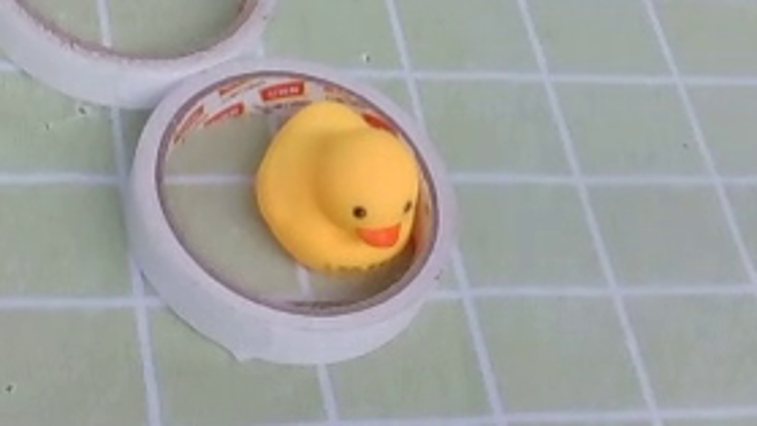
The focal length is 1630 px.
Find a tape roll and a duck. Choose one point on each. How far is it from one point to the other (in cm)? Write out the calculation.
Tape roll: pixel (107, 77), depth ≈ 47.8 cm
Duck: pixel (340, 180), depth ≈ 44.7 cm
Offset across the image ≈ 7.3 cm
Depth offset = 47.8 - 44.7 = 3.1 cm
Total distance = sqrt(offset across the image^2 + depth offset^2) = sqrt(7.3^2 + 3.1^2) = 7.9 cm
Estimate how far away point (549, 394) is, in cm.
46.4
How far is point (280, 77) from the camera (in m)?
0.487
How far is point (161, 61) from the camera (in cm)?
47.9
